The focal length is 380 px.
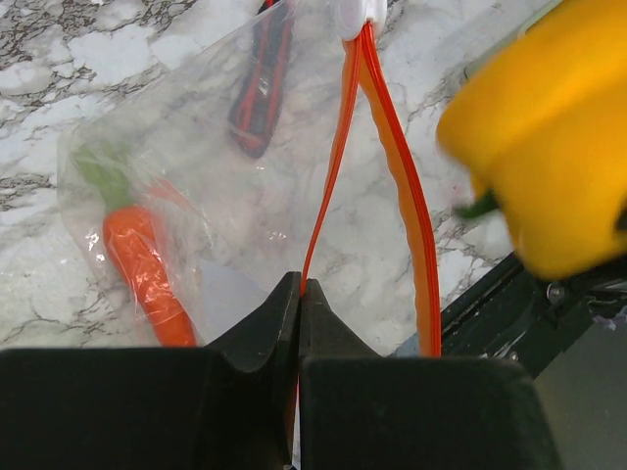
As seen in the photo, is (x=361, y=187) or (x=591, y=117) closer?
(x=591, y=117)

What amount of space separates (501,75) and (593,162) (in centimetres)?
3.3

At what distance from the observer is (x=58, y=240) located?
28.7 centimetres

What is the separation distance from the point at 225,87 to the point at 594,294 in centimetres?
51.6

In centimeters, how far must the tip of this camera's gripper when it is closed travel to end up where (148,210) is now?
21.1

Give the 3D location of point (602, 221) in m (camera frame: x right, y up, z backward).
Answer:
(0.066, 0.004, -0.087)

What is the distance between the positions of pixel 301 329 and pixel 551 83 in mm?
85

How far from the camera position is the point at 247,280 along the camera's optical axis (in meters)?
0.34

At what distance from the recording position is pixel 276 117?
1.140 feet

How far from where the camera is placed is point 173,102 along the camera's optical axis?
316mm

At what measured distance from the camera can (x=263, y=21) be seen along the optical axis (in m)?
0.34

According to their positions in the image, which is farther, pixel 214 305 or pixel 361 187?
pixel 361 187

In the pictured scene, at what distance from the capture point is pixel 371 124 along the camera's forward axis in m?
0.38

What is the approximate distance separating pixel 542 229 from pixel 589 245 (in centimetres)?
1.1

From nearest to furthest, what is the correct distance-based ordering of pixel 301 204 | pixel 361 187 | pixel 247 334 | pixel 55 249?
pixel 247 334 → pixel 55 249 → pixel 301 204 → pixel 361 187

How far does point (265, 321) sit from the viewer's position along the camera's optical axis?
0.10 metres

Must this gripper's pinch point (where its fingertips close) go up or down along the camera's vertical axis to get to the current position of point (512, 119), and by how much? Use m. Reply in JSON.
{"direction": "up", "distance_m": 0.049}

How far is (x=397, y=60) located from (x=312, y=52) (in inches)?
3.70

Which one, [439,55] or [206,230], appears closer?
[206,230]

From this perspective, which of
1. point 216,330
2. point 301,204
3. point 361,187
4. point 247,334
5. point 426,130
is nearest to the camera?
point 247,334

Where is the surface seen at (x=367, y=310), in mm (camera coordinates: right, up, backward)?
(51, -71, -383)

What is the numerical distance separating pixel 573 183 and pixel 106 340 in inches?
12.68

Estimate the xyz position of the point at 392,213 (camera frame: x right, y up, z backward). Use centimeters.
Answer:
(7.8, 2.6, -39.2)

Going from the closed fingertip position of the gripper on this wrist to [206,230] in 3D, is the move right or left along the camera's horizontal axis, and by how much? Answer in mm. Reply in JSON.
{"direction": "left", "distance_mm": 87}

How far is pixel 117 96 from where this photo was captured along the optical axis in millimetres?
301

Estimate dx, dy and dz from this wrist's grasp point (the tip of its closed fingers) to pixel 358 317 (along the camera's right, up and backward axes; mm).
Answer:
(48, -58, -229)

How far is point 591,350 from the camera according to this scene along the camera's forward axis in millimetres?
499
